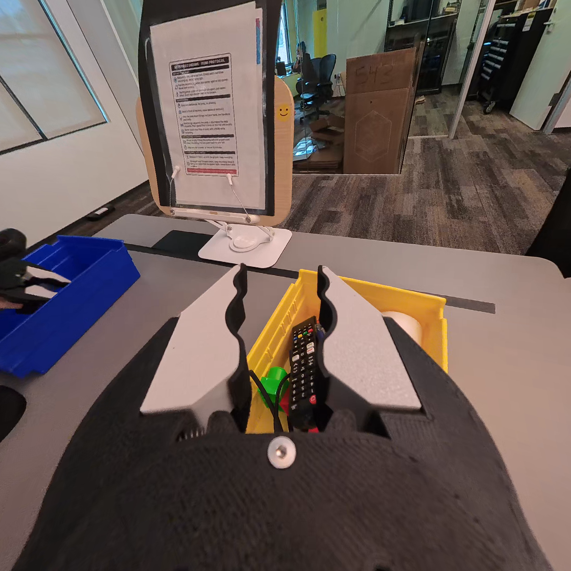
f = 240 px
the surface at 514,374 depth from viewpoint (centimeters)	33.8
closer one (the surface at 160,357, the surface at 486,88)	surface at 160,357
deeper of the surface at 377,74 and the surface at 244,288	surface at 377,74
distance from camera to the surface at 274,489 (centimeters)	4.5
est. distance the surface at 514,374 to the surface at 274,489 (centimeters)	44.7
